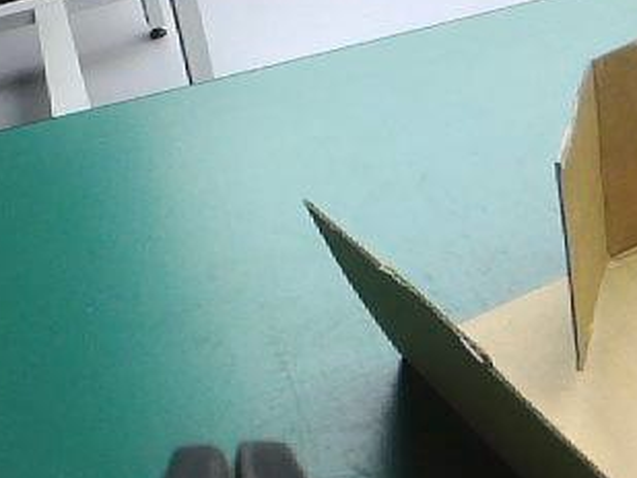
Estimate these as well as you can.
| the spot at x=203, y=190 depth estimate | 53.9 cm |
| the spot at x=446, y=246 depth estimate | 48.0 cm |
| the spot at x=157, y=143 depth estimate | 58.7 cm |
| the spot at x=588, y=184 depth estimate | 40.1 cm |
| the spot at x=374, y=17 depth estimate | 267.7 cm |
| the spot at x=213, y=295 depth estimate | 46.2 cm |
